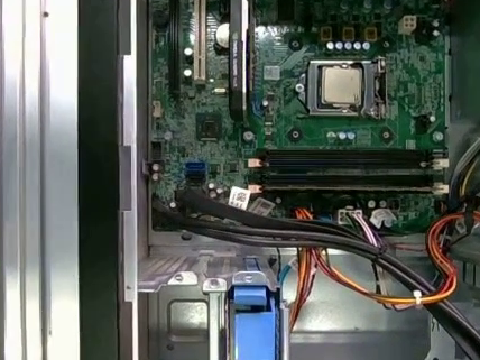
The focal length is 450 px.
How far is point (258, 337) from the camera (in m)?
0.227
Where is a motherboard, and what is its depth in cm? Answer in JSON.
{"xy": [300, 84], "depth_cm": 36.2}
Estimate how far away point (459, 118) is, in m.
0.361
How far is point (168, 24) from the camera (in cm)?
36.1
